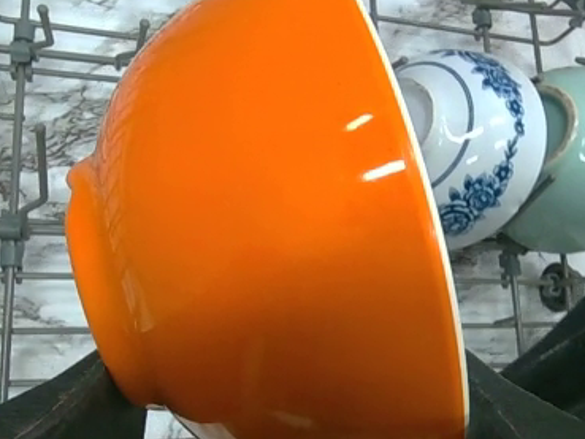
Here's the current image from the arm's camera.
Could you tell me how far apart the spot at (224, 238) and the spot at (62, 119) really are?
33.1 cm

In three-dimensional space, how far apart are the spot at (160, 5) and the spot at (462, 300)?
28.9 cm

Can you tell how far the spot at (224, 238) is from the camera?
9.2 cm

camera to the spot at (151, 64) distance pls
10.7 cm

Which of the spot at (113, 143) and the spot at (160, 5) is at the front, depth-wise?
the spot at (113, 143)

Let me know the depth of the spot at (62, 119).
39.0 cm

